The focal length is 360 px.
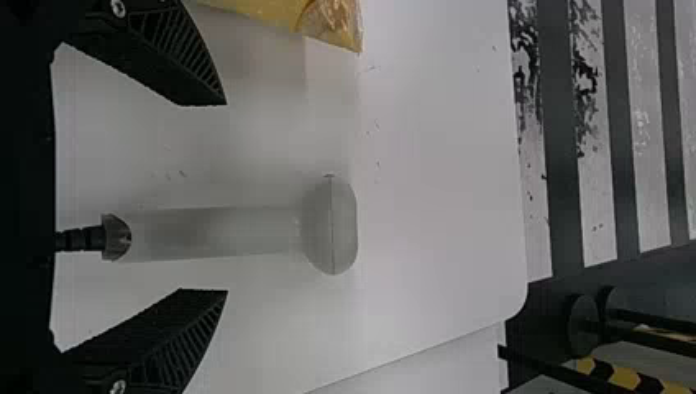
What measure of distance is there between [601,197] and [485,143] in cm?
217.0

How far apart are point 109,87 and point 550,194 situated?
1985 millimetres

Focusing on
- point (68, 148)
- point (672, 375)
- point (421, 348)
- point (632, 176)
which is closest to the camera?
point (68, 148)

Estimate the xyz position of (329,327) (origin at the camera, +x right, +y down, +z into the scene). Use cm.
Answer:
(-2.0, 10.8, 29.0)

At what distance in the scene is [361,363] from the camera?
1.002 ft

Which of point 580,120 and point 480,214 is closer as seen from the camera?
point 480,214

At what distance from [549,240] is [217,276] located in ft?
6.24

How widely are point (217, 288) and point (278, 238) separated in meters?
0.05

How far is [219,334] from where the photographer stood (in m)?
0.24

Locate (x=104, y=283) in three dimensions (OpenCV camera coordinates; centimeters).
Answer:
(-15.0, 5.3, 21.2)

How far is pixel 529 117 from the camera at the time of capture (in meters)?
1.75

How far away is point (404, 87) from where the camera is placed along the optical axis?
346 millimetres

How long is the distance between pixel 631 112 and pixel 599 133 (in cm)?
49.8

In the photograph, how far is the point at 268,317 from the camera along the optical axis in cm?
26.4

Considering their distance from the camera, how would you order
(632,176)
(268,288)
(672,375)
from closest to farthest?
(268,288) → (672,375) → (632,176)

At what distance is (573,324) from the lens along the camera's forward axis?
71.92 inches

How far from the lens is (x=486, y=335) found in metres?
0.43

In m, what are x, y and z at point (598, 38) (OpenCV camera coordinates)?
(1.511, -0.970, 2.181)

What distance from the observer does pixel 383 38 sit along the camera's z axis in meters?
0.34

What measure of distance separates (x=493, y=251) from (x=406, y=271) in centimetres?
12.8

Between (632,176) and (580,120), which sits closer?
(580,120)

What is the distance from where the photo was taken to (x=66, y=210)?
8.06 inches

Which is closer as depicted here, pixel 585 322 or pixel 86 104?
pixel 86 104
